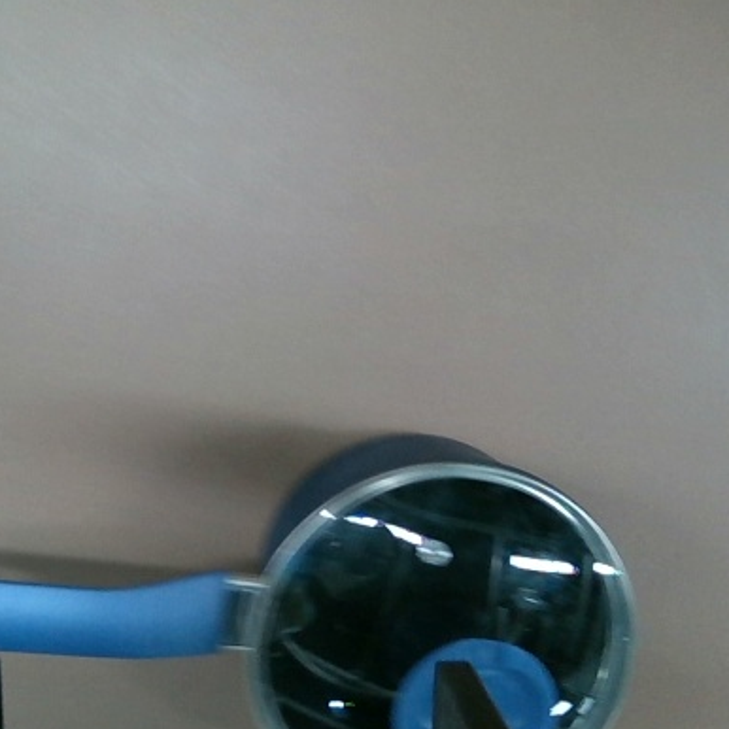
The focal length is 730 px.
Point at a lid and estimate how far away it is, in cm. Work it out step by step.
Pixel: (431, 558)
Opposite edges: (260, 726), (610, 547)
Size in the image = √((610 − 260)² + (726 − 547)²) = 393 px
Physical size ≈ 16.9 cm
Depth = focal length × physical size ÷ size in the image = 730 × 16.9 ÷ 393 = 31.4 cm
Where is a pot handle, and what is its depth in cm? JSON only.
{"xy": [178, 616], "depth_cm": 30.0}
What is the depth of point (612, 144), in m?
0.38
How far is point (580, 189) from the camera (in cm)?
37.8
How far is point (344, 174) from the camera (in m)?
0.37
